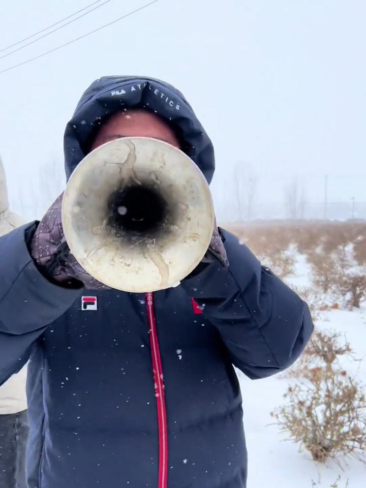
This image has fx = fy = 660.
Along the camera's viewing axis, the jacket hood at pixel (x=136, y=97) is 1.28 meters out.
The distance from the camera to point (x=43, y=406) is 1.24 meters.
The camera is separated from point (x=48, y=365) by 1.24 meters.
In this image, the depth of point (x=116, y=254) is roughly 1.07 meters.
